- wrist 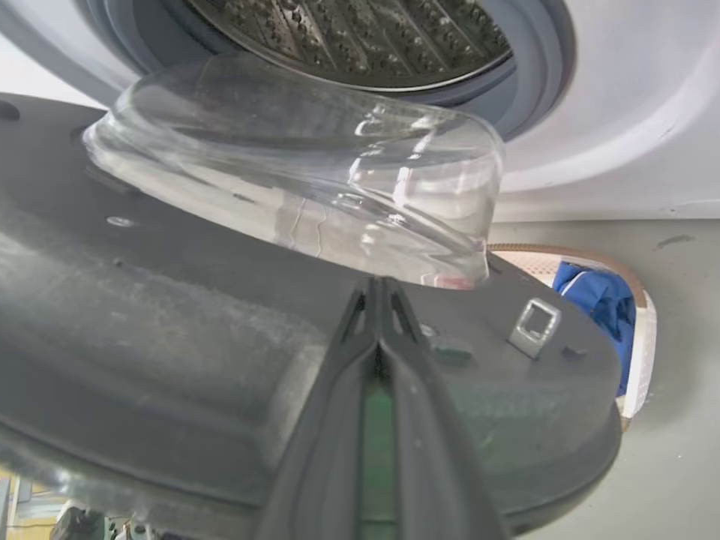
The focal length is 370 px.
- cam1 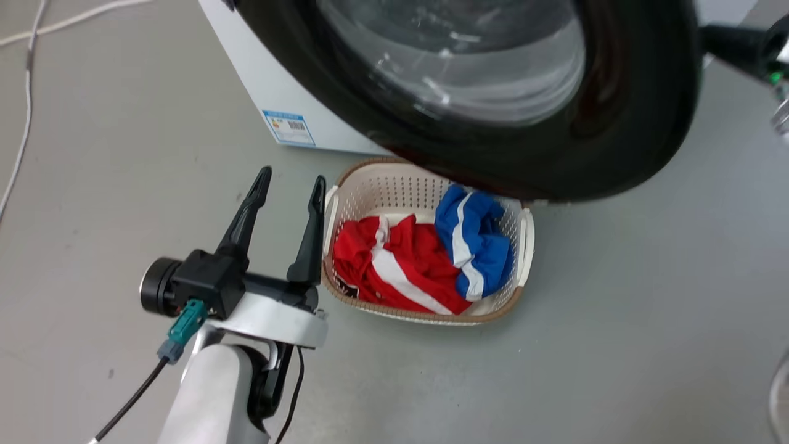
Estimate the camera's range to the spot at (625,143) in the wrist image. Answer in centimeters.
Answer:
~27.9 centimetres.
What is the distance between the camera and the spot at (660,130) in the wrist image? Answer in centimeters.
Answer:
~24.5 centimetres.
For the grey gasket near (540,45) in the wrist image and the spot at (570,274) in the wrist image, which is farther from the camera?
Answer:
The spot at (570,274) in the wrist image.
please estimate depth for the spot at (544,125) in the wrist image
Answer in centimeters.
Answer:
~28.8 centimetres.
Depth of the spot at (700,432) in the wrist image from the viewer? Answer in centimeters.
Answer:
~44.2 centimetres.
